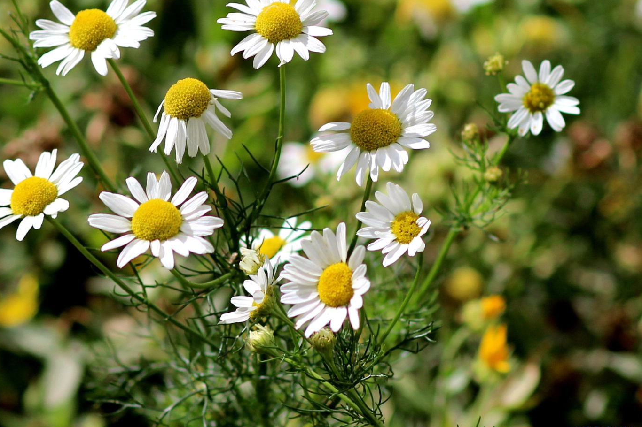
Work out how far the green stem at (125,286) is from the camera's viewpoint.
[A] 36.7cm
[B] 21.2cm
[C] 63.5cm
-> B
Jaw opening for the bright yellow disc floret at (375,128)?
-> 1.1cm
